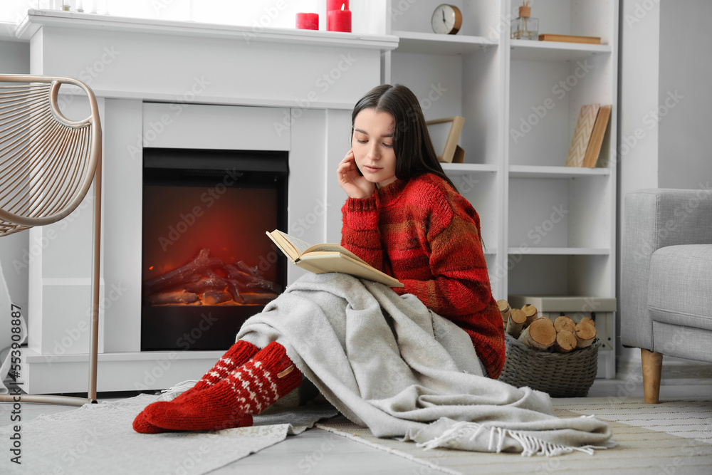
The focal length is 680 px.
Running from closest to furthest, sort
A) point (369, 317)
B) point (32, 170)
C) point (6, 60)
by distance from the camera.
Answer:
point (369, 317) → point (32, 170) → point (6, 60)

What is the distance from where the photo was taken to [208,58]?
215 cm

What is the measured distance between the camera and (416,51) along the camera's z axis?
266 cm

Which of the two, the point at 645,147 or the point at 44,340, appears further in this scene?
the point at 645,147

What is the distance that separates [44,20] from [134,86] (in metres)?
0.30

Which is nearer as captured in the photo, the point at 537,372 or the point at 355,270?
the point at 355,270

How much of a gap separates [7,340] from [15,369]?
5.4 inches

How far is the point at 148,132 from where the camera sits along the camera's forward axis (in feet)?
6.96

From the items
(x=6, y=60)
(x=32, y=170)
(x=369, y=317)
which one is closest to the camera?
(x=369, y=317)

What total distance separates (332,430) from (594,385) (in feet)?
4.06

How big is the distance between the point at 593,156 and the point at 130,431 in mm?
1921

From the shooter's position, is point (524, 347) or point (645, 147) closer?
point (524, 347)

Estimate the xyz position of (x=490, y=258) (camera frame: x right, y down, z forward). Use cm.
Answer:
(49, 7, 247)

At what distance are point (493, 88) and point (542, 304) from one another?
2.63 ft

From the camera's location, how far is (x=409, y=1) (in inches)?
106

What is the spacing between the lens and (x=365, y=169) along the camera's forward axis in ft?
5.36

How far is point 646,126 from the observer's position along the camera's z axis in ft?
8.13

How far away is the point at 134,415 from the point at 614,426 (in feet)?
3.65

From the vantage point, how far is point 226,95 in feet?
7.09

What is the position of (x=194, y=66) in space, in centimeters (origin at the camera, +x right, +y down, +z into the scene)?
(-51, -54, 214)

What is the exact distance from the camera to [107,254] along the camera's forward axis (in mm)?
2070

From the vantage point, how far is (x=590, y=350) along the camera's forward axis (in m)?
2.09

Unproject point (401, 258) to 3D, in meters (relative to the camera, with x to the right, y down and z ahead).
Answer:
(0.11, 0.05, 1.63)
